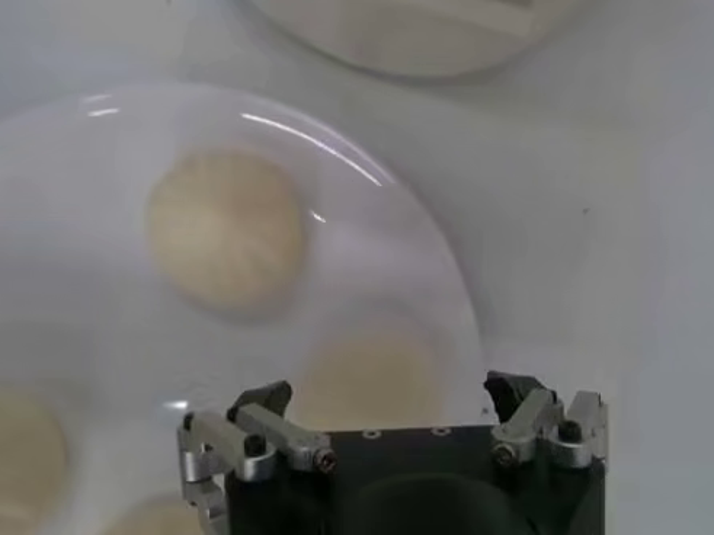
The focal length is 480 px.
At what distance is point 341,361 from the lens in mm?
279

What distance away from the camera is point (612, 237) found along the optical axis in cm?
33.6

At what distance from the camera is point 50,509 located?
0.239 meters

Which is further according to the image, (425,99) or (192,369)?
(425,99)

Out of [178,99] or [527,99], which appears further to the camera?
[527,99]

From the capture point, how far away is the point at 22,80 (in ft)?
0.840

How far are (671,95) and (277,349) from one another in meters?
0.346

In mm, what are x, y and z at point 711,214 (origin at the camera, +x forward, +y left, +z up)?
(358, -270, 40)

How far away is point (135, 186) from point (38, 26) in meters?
0.103

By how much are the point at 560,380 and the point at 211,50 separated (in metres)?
0.301

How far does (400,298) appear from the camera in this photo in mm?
284

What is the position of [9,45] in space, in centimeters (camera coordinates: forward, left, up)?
(25.6, 18.4, 11.7)

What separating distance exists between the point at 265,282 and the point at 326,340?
0.050m

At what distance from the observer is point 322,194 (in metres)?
0.277

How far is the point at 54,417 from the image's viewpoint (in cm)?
24.3

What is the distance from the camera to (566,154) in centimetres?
33.3

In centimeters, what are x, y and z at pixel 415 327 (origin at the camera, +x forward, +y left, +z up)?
(28.5, -3.5, -3.6)

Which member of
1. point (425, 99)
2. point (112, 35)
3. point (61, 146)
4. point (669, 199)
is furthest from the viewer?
point (669, 199)

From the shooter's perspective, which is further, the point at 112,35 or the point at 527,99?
the point at 527,99

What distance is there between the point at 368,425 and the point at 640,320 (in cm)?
21.0

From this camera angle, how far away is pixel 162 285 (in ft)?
0.851

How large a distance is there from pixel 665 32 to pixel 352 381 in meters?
0.354

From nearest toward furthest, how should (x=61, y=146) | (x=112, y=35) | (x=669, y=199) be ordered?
(x=61, y=146) → (x=112, y=35) → (x=669, y=199)
